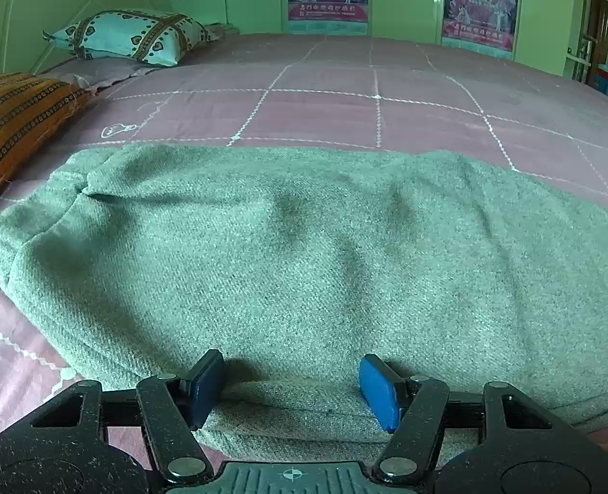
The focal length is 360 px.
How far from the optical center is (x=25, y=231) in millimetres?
153

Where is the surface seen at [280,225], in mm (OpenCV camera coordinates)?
(-13, -12, 201)

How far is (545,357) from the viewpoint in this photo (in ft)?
0.450

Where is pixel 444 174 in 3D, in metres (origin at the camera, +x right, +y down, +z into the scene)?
(0.106, -0.056, 0.257)

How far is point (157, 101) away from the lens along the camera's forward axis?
45.2cm

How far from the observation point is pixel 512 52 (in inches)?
53.58

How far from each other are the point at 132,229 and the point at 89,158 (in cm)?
7.7

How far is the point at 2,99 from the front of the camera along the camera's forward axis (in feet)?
0.977

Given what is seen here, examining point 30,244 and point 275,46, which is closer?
point 30,244

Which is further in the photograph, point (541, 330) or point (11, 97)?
point (11, 97)

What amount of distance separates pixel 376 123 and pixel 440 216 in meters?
0.182

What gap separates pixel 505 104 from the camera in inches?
17.85

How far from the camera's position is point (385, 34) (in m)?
1.438

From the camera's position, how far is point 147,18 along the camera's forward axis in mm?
642

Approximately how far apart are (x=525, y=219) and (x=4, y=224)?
32.8 centimetres

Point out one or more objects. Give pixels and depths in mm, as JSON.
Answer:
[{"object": "white patterned pillow", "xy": [129, 36], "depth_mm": 613}, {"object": "pink quilted bedspread", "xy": [390, 102], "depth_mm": 417}]

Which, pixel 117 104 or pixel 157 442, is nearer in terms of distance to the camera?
pixel 157 442

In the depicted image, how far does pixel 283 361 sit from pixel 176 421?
0.070 m
